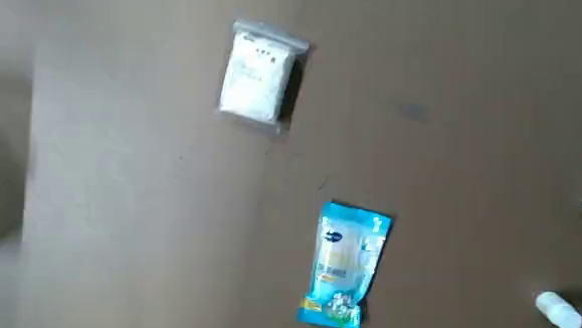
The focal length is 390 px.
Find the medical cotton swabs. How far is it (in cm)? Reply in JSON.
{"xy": [344, 267], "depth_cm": 53.5}
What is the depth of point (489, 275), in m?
0.544
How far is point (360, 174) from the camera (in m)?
0.516
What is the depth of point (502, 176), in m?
0.511
